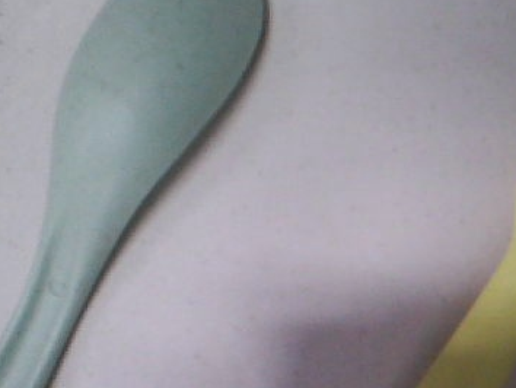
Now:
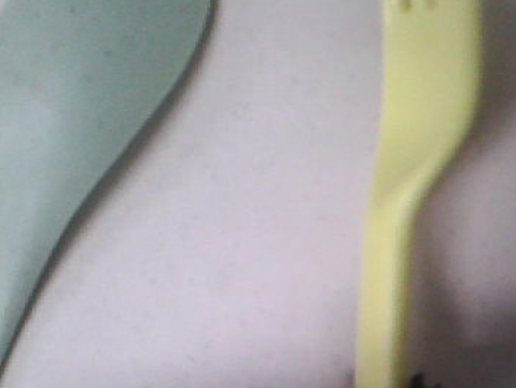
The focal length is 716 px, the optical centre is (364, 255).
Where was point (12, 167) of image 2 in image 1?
[93, 160]
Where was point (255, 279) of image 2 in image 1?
[295, 260]
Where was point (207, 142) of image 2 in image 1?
[256, 143]
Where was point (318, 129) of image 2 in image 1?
[352, 133]
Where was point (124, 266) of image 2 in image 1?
[181, 248]
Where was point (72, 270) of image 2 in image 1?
[136, 251]
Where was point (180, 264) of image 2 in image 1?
[229, 247]
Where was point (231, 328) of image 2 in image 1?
[272, 303]
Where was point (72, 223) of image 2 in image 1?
[137, 211]
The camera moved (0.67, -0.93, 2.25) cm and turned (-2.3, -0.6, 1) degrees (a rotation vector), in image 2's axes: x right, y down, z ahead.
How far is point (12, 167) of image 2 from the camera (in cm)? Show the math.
In image 1: (93, 160)
Lens distortion: small
With the camera's turn undone = (93, 160) rotated by (2.3, 0.6, -1) degrees = (98, 136)
Disparity in x = 98 - 12 = 86 px
Pixels from centre = 98 - 364 = -266 px
Depth = (focal length · move right - pixels from centre · move ahead) / disparity = (716 · 0.67 - (-266) · 2.25) / 86 = (479.72 - (-598.5)) / 86 = 1078.22 / 86 = 12.5 cm
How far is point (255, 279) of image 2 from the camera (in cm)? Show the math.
In image 1: (295, 260)
Lens distortion: small
With the camera's turn undone = (295, 260) rotated by (2.3, 0.6, -1) degrees = (302, 232)
Disparity in x = 302 - 255 = 47 px
Pixels from centre = 302 - 364 = -62 px
Depth = (focal length · move right - pixels from centre · move ahead) / disparity = (716 · 0.67 - (-62) · 2.25) / 47 = (479.72 - (-139.5)) / 47 = 619.22 / 47 = 13.2 cm
